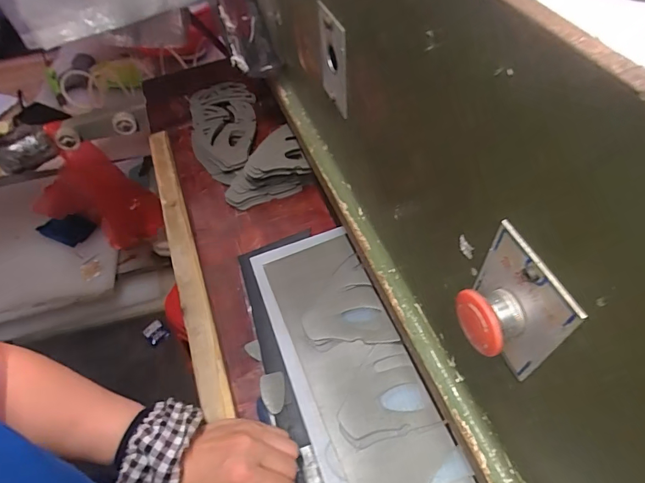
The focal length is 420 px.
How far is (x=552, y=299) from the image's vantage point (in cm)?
20.3

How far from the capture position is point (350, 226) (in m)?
0.472

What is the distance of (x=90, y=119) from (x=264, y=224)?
475mm

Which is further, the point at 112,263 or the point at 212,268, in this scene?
the point at 112,263

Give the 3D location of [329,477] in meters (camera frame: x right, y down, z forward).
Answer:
(0.006, 0.207, 0.365)

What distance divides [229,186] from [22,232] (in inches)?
43.01

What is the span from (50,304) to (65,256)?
0.159 metres

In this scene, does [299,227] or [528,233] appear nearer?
[528,233]

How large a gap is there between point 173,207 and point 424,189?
39.8 cm

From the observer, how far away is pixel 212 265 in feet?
1.836

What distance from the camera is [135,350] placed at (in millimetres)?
1434

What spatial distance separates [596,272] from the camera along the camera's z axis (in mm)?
173

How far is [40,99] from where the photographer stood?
3.512ft

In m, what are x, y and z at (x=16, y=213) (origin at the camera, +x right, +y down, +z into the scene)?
(-0.982, -0.089, 1.333)

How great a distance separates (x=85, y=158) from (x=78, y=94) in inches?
10.53

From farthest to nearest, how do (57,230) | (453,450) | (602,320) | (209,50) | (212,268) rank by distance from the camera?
1. (57,230)
2. (209,50)
3. (212,268)
4. (453,450)
5. (602,320)

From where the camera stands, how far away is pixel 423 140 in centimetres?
28.5

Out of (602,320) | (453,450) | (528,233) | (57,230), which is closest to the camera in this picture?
(602,320)

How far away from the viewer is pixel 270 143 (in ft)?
2.021

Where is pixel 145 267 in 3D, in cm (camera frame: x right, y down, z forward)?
(-59.1, 8.5, 138.7)

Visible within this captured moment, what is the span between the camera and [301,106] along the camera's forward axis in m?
0.583

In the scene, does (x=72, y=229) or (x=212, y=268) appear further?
(x=72, y=229)

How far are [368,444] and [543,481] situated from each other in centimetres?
14.2
